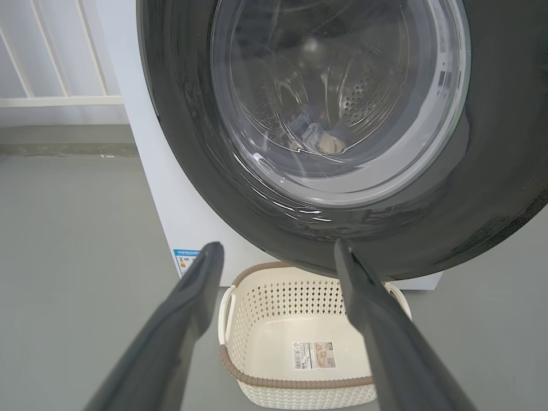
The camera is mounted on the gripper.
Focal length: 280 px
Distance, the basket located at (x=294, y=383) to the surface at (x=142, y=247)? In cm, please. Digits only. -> 59.5
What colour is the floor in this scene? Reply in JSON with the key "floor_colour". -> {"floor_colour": "grey"}
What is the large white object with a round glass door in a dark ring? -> A washing machine
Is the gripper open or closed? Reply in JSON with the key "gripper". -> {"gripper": "open"}
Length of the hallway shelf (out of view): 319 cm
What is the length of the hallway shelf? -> 319 cm
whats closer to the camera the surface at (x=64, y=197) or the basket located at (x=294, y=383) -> basket located at (x=294, y=383)
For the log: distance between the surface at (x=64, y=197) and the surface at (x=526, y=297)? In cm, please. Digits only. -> 140.2
